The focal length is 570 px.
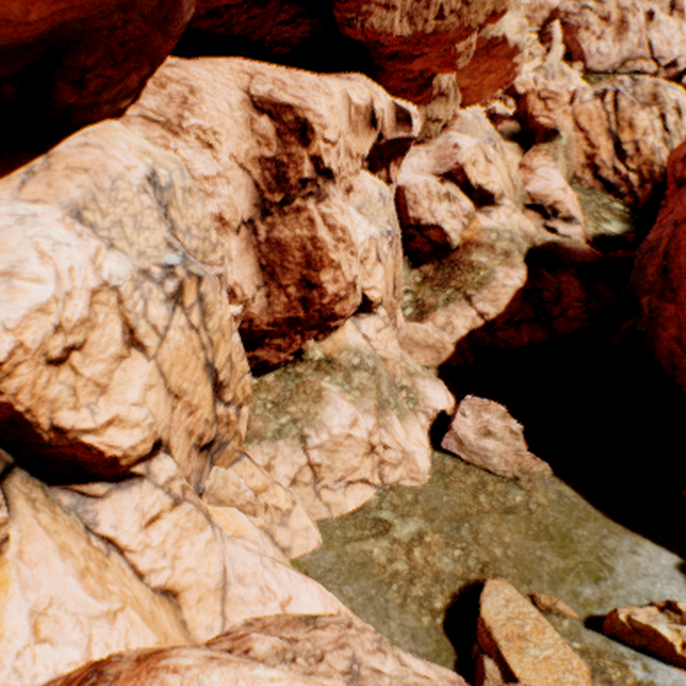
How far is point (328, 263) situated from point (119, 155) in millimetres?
6411

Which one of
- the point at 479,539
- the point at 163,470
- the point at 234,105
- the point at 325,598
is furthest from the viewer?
the point at 479,539

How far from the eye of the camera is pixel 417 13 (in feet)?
67.4

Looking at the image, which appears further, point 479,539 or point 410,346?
point 410,346

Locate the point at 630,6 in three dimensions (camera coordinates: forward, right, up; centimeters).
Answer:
(5103, 2457, 2871)

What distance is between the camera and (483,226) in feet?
93.4

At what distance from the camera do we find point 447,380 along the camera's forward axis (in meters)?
22.8

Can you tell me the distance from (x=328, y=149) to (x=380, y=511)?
1010 centimetres

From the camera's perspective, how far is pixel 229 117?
13295 millimetres

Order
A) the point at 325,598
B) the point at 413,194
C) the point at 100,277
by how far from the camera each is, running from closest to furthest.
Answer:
the point at 100,277 < the point at 325,598 < the point at 413,194

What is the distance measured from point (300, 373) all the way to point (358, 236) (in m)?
4.70

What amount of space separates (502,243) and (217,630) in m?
22.9

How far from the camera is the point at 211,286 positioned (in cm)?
1083

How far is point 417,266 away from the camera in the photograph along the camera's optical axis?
96.1ft

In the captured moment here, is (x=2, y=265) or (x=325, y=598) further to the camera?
(x=325, y=598)

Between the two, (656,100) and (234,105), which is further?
(656,100)

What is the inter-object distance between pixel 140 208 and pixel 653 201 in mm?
37974

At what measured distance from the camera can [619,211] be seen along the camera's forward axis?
37.7 m

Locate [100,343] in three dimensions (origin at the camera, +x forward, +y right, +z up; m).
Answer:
(8.34, -3.61, -0.02)

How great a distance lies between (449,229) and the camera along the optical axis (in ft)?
92.5

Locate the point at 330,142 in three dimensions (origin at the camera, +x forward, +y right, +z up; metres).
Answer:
(15.39, -0.35, 5.27)

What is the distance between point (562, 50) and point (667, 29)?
30.3 feet

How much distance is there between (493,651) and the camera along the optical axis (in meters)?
11.5
